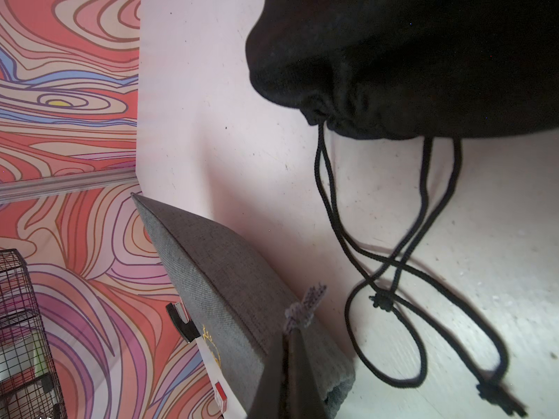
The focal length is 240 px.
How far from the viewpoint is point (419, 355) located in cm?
13.9

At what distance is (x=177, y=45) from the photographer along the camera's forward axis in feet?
0.998

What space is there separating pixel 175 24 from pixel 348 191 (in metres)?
0.303

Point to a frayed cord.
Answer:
(307, 305)

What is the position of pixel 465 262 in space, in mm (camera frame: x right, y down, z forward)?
(91, 24, 110)

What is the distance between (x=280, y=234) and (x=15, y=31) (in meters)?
0.510

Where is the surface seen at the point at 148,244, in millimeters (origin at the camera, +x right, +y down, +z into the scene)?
(-400, 100, 739)

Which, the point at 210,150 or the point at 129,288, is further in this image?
the point at 129,288

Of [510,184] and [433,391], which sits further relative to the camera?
[433,391]

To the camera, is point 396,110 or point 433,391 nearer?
point 396,110

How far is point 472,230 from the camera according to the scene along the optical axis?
4.13 inches

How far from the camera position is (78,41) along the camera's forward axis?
415 mm

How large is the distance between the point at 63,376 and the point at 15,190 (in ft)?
1.467

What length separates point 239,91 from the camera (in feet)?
0.735

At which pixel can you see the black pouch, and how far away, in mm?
(438,65), 65 mm

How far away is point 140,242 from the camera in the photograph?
73.3 cm

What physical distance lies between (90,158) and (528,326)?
0.867 metres

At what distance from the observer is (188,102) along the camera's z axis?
1.054 feet

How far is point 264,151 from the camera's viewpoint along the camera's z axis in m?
0.216
